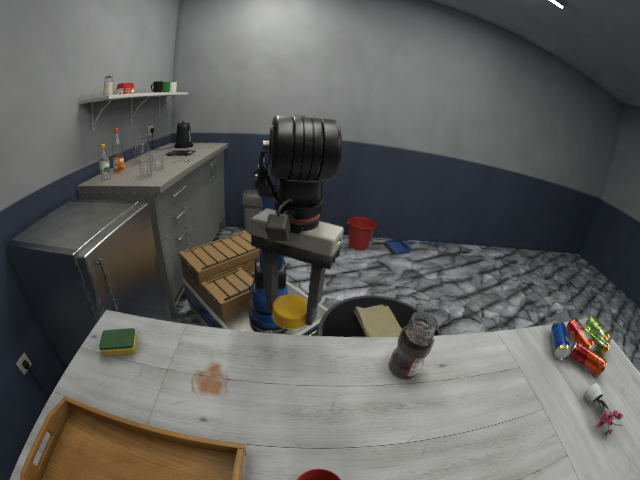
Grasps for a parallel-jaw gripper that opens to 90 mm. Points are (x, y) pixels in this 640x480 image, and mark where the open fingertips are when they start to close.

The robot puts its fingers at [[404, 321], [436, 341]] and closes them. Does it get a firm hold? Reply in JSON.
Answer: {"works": true}

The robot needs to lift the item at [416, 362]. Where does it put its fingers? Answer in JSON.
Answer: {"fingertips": [[402, 325], [436, 339]]}

